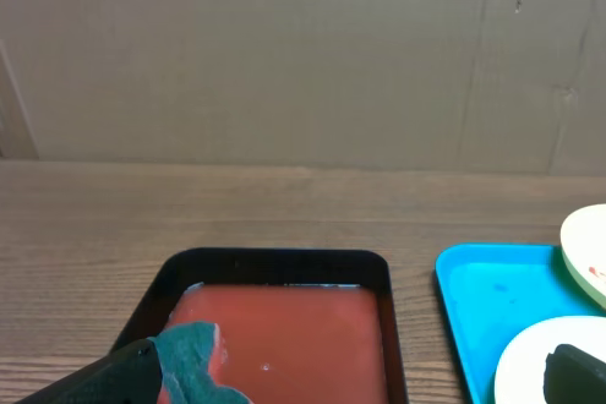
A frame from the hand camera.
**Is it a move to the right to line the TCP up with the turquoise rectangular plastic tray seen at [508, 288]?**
Yes

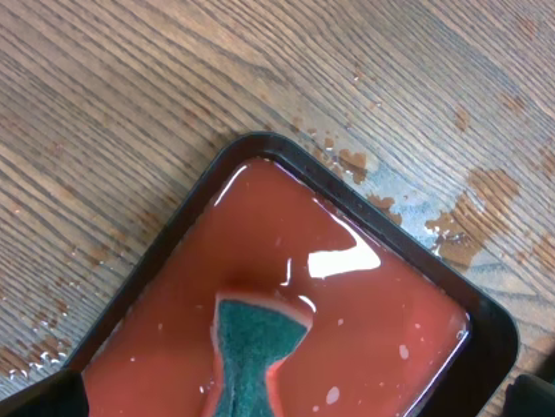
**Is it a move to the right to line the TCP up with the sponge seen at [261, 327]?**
No

